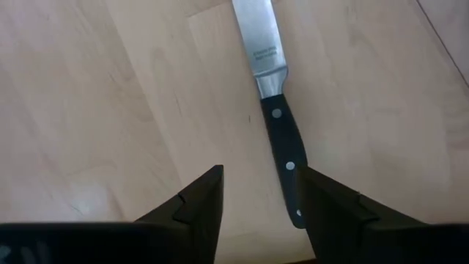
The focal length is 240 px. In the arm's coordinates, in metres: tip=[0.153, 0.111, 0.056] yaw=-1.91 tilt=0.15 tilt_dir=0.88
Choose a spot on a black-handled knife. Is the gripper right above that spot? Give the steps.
Black-handled knife: pixel (282, 139)
Going straight down, the gripper lands at: (262, 132)
Error right in the picture ≈ 0.013 m
Error up in the picture ≈ -0.001 m
Picture right, in the arm's axes = (cos(yaw), sin(yaw)) = (cos(-1.91), sin(-1.91)) = (-0.333, -0.943)
Picture up, in the arm's axes = (-sin(yaw), cos(yaw)) = (0.943, -0.333)
Move = error right × picture right + error up × picture up = 0.013 × (-0.333, -0.943) + (-0.001) × (0.943, -0.333) = (-0.005, -0.012) m
New position = tip + move = (0.153, 0.111) + (-0.005, -0.012) = (0.148, 0.099) m
Length of the move = √((-0.005)² + (-0.012)²) = 0.013 m
Lined up (within 0.02 m)? 0.013 < 0.02, so yes
